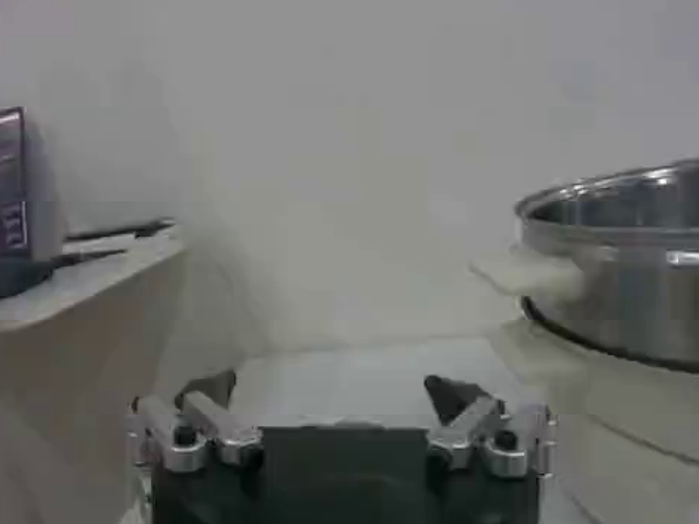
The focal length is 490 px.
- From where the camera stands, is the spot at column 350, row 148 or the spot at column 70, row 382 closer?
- the spot at column 350, row 148
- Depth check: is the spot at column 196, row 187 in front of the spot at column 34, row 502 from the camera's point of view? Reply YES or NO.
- YES
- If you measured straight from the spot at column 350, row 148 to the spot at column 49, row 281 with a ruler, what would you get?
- 41.8 cm
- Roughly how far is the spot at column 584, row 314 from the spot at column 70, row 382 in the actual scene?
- 86.2 cm
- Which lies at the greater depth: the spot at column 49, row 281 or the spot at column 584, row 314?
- the spot at column 49, row 281
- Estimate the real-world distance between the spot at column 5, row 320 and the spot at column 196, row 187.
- 37.1 cm
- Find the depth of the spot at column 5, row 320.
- 41.1 cm
